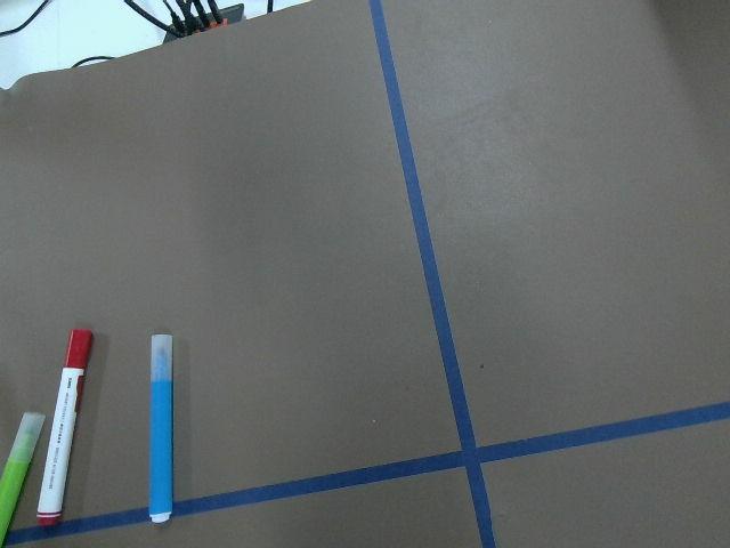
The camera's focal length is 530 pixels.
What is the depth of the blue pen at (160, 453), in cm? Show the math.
Physical size: about 13.5 cm
Edge pixels: (160, 335), (160, 523)
Apparent size = 523 - 335 = 188 px
Depth = focal length * physical size / apparent size = 530 * 13.5 / 188 = 38.1 cm
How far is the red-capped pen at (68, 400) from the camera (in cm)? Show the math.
Physical size: about 14.4 cm
Edge pixels: (47, 524), (81, 328)
Apparent size = sqrt((81 - 47)^2 + (524 - 328)^2) = 199 px
Depth = focal length * physical size / apparent size = 530 * 14.4 / 199 = 38.4 cm
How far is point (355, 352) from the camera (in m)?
0.39
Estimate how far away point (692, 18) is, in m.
0.41
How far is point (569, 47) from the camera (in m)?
0.42
